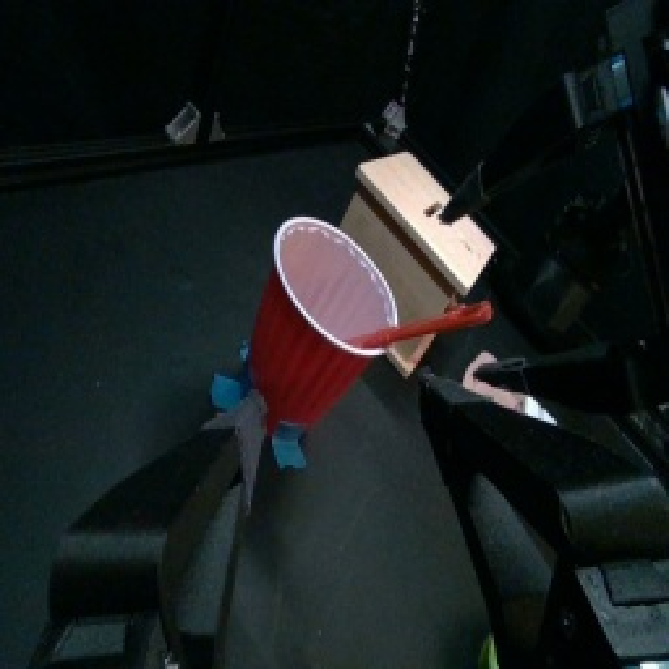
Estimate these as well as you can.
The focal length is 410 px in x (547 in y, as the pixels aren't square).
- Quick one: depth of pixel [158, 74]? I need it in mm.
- The depth is 414 millimetres.
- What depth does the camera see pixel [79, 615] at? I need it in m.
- Estimated at 0.068 metres.
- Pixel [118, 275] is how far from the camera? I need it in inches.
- I'd estimate 13.6 inches.
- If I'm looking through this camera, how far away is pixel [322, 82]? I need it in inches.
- About 26.1 inches.
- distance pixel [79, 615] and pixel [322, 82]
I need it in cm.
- Roughly 68.9 centimetres in a straight line.
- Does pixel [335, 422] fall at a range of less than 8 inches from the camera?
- no
